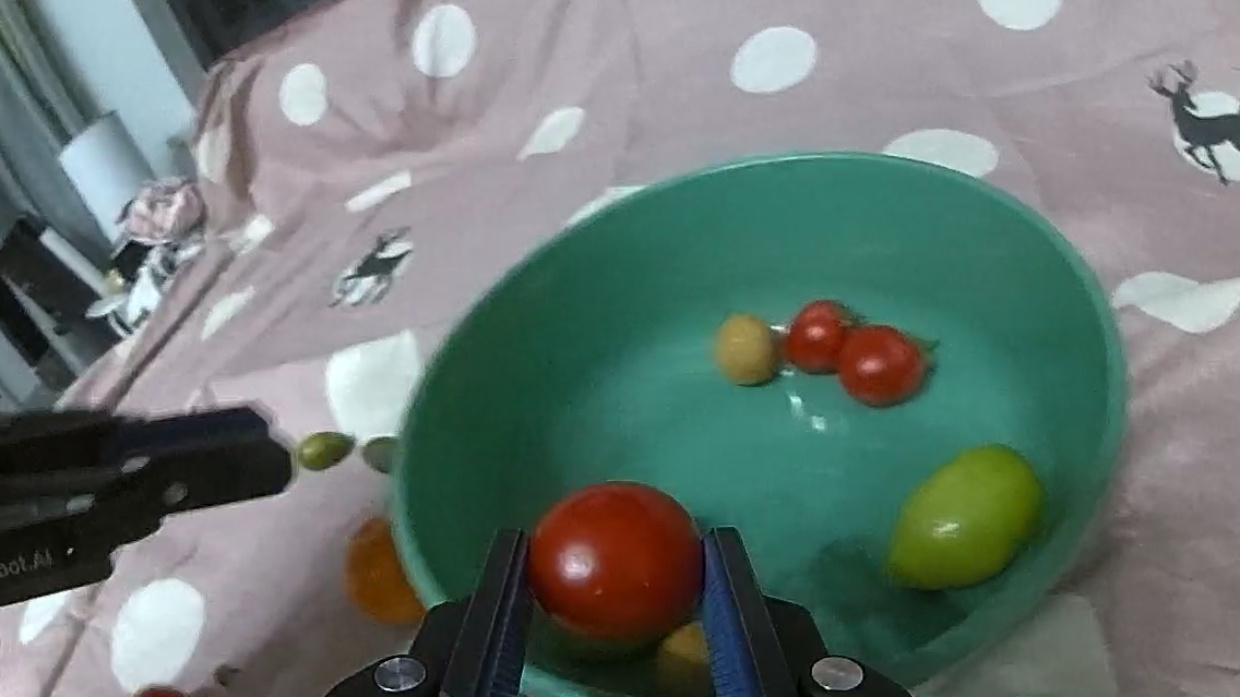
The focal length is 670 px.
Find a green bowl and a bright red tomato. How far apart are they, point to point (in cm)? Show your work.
Green bowl: pixel (576, 373), depth ~ 27.1 cm
Bright red tomato: pixel (819, 329), depth ~ 25.1 cm
Offset in the image plane ~ 9.5 cm
Depth offset = 27.1 - 25.1 = 2.0 cm
Distance = sqrt(offset in the image plane**2 + depth offset**2) = sqrt(9.5**2 + 2.0**2) = 9.7 cm
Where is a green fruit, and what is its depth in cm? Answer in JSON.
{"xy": [970, 516], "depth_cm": 16.3}
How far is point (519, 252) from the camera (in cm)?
43.0
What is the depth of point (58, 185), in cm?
115.4
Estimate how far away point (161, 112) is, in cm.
120.3
